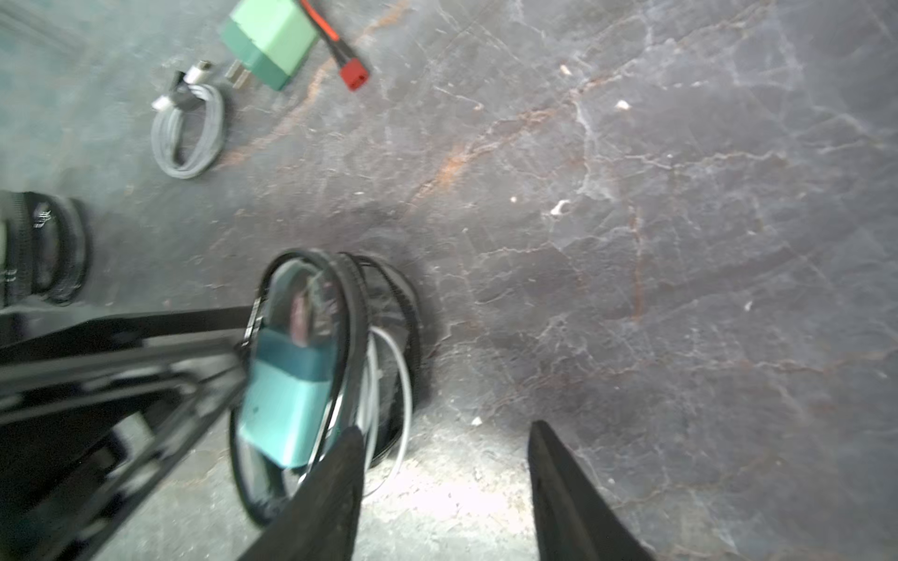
fingertips to the teal plug adapter at [287, 399] along approach axis (cm):
1.9
end effector lateral offset to the teal plug adapter at [287, 399] (cm):
5.6 to the left
tool-frame up/down offset to the loose teal adapter at [270, 40] (cm):
11.9 up
